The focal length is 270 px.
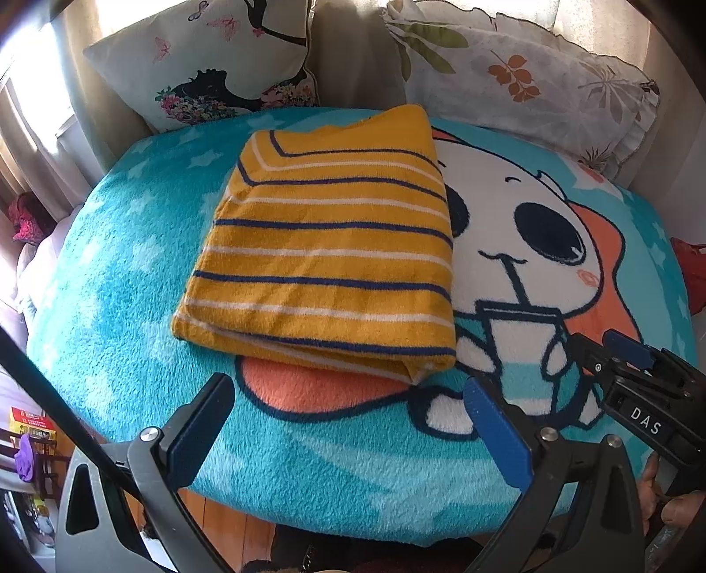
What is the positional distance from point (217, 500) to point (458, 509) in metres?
0.186

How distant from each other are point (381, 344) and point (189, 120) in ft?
1.619

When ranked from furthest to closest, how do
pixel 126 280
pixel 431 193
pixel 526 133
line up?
1. pixel 526 133
2. pixel 126 280
3. pixel 431 193

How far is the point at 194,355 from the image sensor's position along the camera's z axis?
199 millimetres

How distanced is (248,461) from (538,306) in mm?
279

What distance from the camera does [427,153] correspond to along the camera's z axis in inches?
8.58

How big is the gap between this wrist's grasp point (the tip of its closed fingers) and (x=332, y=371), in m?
0.064

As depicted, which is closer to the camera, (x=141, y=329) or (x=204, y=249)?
(x=204, y=249)

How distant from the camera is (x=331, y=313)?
0.171 m

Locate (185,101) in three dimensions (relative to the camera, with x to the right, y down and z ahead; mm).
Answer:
(-257, -307, 285)

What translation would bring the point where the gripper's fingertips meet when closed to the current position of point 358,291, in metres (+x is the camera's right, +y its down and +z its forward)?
(0.006, -0.037, 0.043)

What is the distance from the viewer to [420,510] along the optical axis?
14.2 cm

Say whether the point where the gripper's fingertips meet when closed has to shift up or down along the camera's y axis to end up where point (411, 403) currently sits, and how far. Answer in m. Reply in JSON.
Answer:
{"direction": "down", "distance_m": 0.043}

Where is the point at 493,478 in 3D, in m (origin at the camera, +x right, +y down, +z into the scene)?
(0.109, 0.138, 0.148)

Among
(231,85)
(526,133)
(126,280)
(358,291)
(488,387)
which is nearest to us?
(488,387)

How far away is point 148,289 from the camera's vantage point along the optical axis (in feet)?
0.749

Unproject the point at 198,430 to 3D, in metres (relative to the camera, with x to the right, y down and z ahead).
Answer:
(-0.052, 0.047, 0.075)

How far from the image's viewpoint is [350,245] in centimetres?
18.1

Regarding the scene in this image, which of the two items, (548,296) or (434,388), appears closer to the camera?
(434,388)

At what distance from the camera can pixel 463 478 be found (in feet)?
0.496

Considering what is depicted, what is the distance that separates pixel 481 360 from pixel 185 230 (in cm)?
32.4

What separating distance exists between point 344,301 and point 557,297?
0.706 ft

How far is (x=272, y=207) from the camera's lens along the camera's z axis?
0.191 m

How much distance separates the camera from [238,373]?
19.3 centimetres

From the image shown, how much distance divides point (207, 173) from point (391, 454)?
381 millimetres

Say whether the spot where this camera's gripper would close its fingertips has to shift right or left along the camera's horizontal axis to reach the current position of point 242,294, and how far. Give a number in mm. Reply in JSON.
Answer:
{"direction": "left", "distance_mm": 75}
